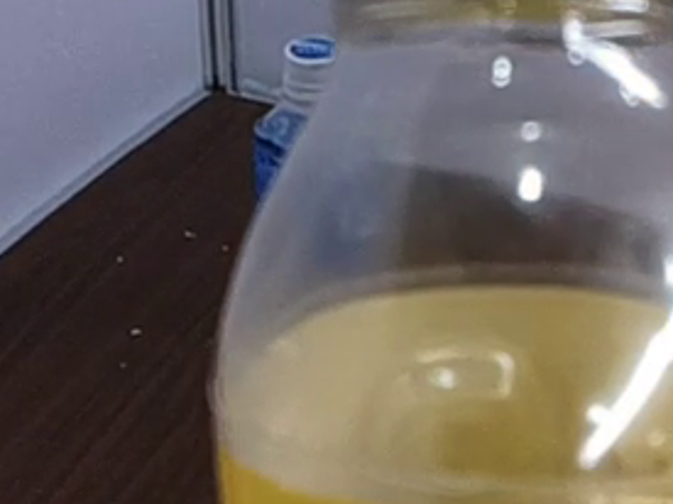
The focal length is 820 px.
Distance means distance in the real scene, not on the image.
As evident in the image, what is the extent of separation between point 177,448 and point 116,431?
0.139 ft

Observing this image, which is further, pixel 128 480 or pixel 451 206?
pixel 128 480

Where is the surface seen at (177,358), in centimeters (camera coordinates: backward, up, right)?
(-53.5, -6.8, -10.6)

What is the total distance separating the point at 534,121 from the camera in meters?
0.05

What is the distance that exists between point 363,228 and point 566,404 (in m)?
0.02

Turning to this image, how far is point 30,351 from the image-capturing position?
54.3cm

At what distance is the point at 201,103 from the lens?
82.5 cm

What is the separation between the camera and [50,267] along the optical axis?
61.7 cm

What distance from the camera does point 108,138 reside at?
766mm

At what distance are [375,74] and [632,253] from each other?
20mm

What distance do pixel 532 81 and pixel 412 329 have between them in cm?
1.7

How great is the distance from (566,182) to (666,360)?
0.01 metres

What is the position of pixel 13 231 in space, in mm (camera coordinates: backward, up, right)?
(-658, 19, -271)

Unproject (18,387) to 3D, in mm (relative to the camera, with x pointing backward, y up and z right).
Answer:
(-516, -85, -212)

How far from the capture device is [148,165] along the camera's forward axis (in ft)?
2.40

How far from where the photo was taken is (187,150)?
0.75 m

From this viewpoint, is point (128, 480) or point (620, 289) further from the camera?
point (128, 480)

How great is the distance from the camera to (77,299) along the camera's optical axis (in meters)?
0.59

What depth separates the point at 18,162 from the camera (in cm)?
66.7
